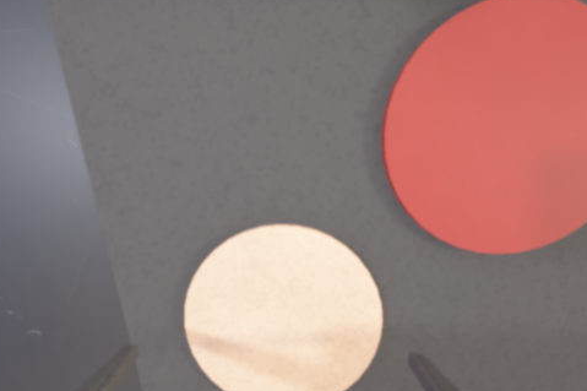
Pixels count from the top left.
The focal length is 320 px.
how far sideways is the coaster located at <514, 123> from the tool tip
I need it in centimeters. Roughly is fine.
Looks like 9 cm right.
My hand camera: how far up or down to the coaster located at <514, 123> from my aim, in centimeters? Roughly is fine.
Shift 9 cm up to line up.
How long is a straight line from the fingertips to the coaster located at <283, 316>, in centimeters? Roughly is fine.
The gap is 2 cm.
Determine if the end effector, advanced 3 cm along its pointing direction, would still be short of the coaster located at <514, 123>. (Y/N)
N.
